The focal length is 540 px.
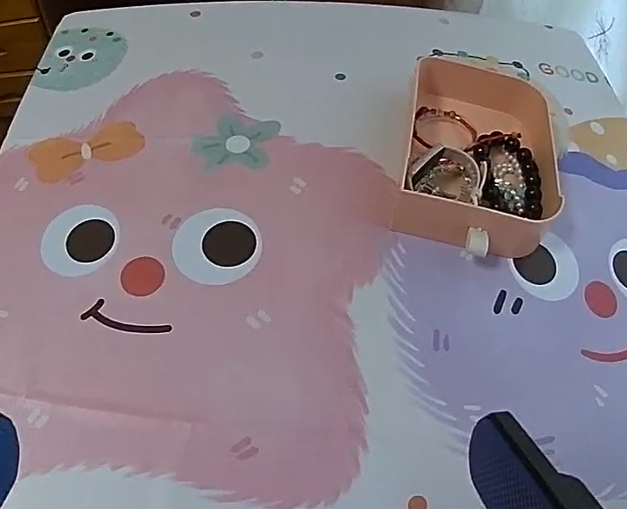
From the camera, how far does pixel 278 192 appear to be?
0.436m

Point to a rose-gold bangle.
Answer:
(446, 123)

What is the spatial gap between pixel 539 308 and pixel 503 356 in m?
0.055

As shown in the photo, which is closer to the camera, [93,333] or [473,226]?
[93,333]

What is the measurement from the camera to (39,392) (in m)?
0.333

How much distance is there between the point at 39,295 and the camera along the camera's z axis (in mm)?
373

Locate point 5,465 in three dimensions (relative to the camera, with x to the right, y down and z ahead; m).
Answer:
(-0.063, 0.045, 0.092)

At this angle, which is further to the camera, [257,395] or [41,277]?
[41,277]

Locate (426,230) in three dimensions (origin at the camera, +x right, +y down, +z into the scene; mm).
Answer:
(89, -19, 413)

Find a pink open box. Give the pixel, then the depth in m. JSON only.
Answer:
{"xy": [450, 81], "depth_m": 0.491}

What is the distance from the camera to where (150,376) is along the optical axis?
1.139 ft

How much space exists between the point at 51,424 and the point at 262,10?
0.492 meters

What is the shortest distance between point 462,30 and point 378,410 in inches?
17.97

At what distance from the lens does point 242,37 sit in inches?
21.65

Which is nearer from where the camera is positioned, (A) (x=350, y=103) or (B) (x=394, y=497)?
(B) (x=394, y=497)

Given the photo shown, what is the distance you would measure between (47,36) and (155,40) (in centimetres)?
73.1

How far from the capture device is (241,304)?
0.380m

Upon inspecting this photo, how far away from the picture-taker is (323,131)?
47.7 cm

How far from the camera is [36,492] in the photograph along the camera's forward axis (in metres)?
0.295
